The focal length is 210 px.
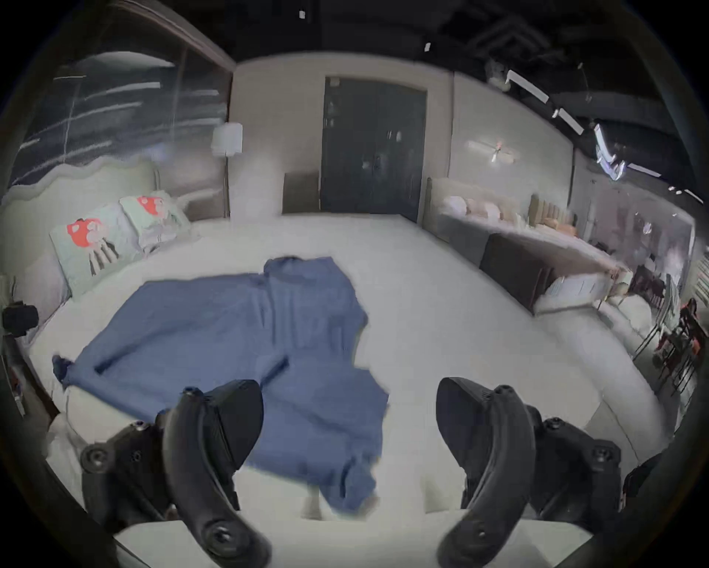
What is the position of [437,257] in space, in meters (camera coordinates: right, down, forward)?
(0.303, -0.100, 0.730)

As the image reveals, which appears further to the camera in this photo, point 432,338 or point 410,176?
point 410,176

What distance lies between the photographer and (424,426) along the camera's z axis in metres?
0.20

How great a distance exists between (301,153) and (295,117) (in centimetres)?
54.6

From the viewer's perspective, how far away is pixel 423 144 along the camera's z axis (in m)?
2.49

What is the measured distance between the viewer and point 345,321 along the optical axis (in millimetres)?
361

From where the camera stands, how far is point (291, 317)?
36.0 centimetres

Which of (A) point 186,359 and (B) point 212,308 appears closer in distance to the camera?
(A) point 186,359

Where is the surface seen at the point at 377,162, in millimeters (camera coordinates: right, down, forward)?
(319, -1698, 2586)

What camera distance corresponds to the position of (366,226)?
3.612 feet

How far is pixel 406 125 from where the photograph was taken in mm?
2339

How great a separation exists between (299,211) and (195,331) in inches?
75.43

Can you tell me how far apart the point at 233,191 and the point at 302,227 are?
2265 millimetres

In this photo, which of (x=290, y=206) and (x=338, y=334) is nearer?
(x=338, y=334)

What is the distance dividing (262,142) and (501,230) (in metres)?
3.05

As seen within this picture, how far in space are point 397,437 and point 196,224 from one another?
5.628 feet

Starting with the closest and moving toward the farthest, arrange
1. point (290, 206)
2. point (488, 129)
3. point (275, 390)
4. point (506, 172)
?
point (275, 390)
point (290, 206)
point (488, 129)
point (506, 172)

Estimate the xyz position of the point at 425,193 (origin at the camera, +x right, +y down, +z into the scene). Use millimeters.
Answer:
(1061, -1373, 2835)

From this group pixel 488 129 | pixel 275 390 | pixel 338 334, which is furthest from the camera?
pixel 488 129

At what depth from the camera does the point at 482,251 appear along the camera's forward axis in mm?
1683

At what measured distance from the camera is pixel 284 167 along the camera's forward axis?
8.056 ft

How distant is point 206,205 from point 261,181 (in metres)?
0.85

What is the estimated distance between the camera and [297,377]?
0.25 metres
